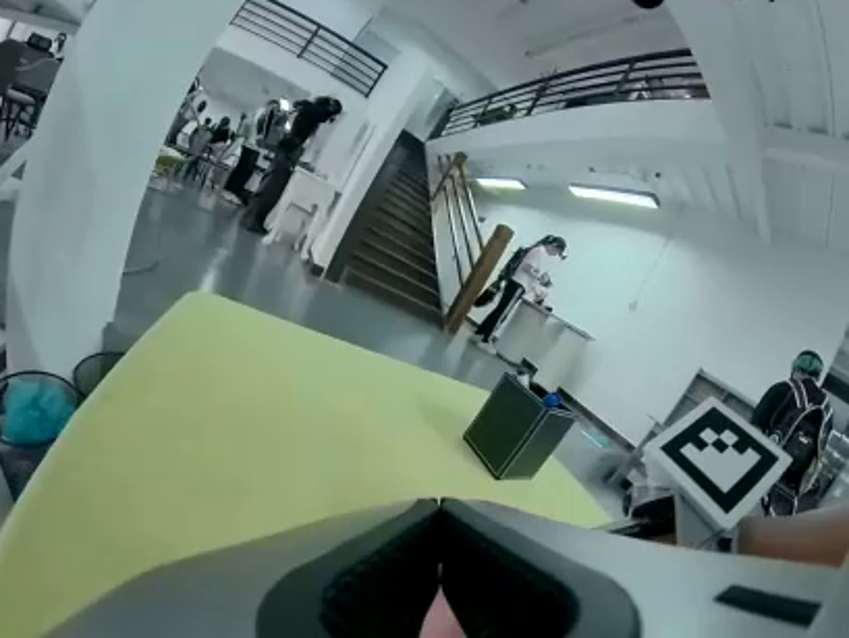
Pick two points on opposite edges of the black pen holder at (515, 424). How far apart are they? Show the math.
True size: about 11.6 cm
Edge pixels: (480, 411), (549, 457)
Size in pixels = sqrt((549 - 480)^2 + (457 - 411)^2) = 83 px
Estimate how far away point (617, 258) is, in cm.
328.3
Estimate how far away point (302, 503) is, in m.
0.210
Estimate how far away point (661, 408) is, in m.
2.620
